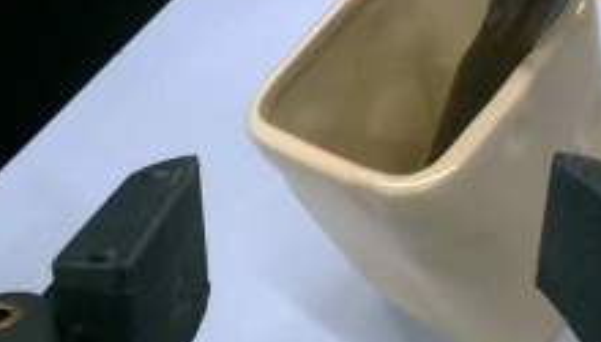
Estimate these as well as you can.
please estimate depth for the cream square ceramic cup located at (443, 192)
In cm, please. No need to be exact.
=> 14 cm
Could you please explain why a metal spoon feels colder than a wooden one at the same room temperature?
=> Metal conducts heat away from your hand faster than wood does.
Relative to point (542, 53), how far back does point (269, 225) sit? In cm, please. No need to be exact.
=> 17 cm
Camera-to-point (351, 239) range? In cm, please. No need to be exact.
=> 20 cm
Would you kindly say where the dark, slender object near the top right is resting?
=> It is inside the cream container.
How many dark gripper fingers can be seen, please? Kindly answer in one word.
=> Two
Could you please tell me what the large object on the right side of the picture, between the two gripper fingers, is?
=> It is a glossy cream-coloured container with a squarish opening.
